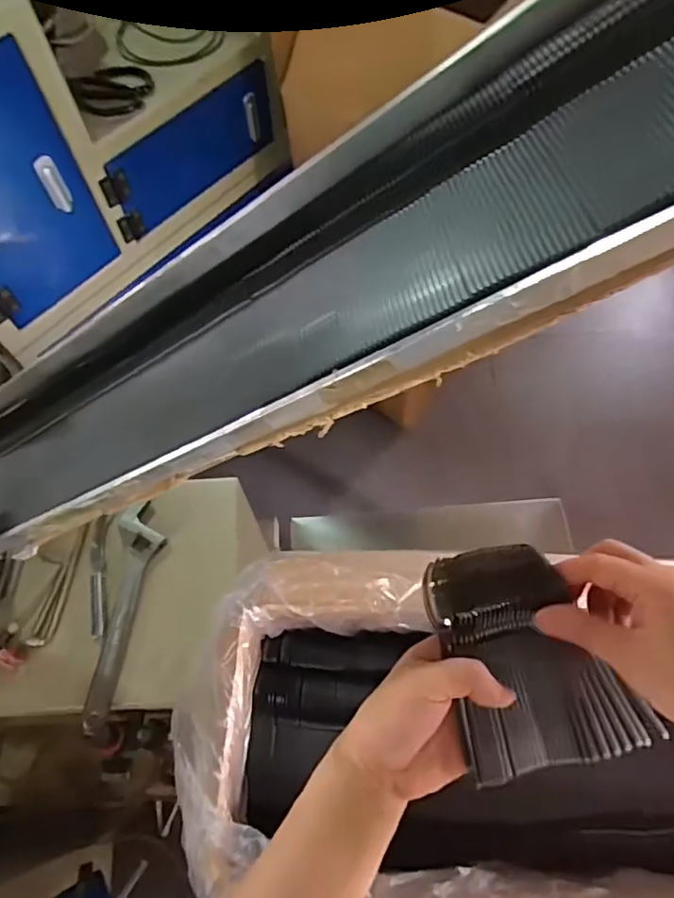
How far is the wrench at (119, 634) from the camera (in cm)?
74.4
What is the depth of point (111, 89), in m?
0.881
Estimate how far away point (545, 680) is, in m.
0.335
